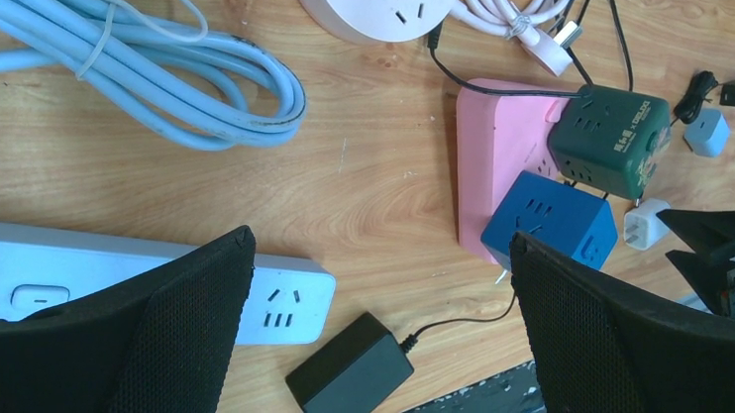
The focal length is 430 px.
The plug at [646, 229], as compared with the white power strip at [28, 268], is found further to the right in the image.
On the horizontal axis of the image, the black adapter at [354, 372] is positioned relative to the gripper on the left.
toward the white power strip at [28, 268], the camera-relative depth direction for the plug at [646, 229]: closer
the black adapter at [354, 372] is the destination; in depth from the camera, the white power strip at [28, 268] goes farther
The plug at [646, 229] is the target; the vertical direction the black adapter at [354, 372] needs to travel in the image is up.
